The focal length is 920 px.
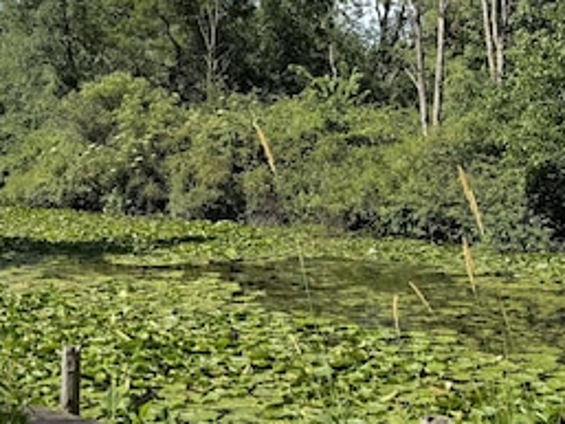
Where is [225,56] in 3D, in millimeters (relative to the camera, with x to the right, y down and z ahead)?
(-1999, -5461, 32034)

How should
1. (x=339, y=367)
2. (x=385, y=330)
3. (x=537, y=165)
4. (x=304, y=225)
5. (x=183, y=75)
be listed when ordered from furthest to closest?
(x=183, y=75), (x=304, y=225), (x=537, y=165), (x=385, y=330), (x=339, y=367)

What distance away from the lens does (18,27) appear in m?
30.7

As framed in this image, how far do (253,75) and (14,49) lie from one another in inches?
342

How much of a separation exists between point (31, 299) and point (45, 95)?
19.1 m

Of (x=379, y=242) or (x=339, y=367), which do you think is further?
(x=379, y=242)

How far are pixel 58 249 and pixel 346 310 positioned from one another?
6.29 meters

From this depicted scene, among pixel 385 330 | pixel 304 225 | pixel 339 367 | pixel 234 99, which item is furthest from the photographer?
pixel 234 99

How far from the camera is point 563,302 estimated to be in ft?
37.0

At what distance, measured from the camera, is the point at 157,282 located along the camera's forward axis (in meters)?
11.7

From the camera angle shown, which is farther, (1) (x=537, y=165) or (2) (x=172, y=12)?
(2) (x=172, y=12)

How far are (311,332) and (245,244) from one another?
7.21 metres

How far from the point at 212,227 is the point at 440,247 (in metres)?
4.72

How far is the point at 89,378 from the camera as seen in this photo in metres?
6.85

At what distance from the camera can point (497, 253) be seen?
15733mm

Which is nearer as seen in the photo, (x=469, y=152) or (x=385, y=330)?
(x=385, y=330)

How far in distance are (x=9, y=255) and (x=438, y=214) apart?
793cm

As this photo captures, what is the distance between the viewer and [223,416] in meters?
6.12

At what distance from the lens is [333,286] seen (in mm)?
12092

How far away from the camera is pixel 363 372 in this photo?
7.35m

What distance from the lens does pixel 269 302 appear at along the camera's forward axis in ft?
35.0

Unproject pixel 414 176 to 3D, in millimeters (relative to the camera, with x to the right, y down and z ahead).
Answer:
(2433, -692, 17917)

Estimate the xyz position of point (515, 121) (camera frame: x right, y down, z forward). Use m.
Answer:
(3.99, -1.60, 16.67)
